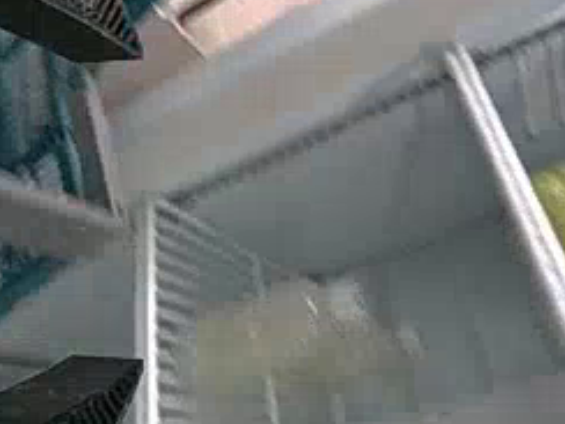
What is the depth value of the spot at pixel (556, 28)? Roughly 35.1 centimeters
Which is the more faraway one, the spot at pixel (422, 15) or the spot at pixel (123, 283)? The spot at pixel (123, 283)
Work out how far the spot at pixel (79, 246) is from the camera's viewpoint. Roughly 28.4 centimeters
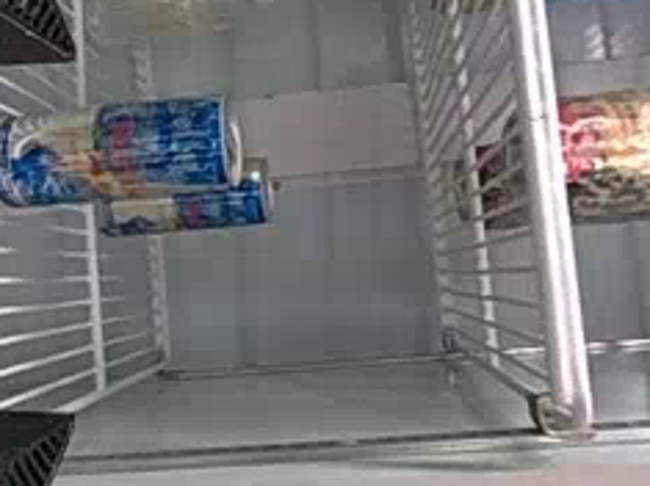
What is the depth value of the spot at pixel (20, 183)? Roughly 31.5 centimeters
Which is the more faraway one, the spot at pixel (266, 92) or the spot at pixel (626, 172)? The spot at pixel (266, 92)
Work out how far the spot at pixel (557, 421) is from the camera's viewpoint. Roughly 26.3 centimeters
